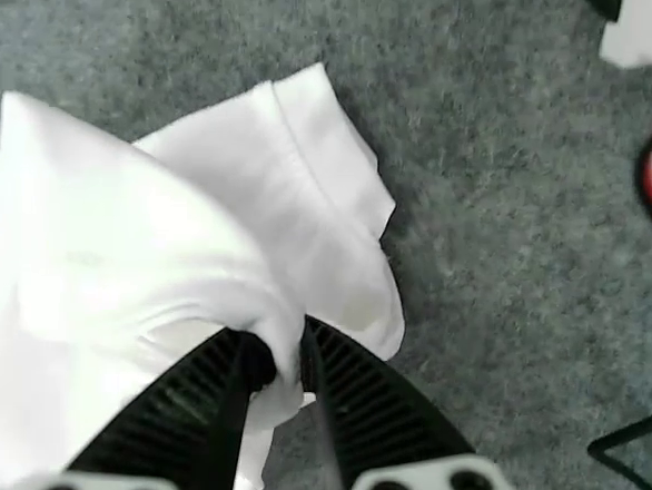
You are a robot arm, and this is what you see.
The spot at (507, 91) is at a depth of 19.3 cm.
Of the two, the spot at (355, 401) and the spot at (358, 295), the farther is the spot at (358, 295).
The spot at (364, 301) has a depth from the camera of 18.8 cm.
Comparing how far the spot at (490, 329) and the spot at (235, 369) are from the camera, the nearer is the spot at (235, 369).
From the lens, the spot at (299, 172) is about 18.5 cm away.
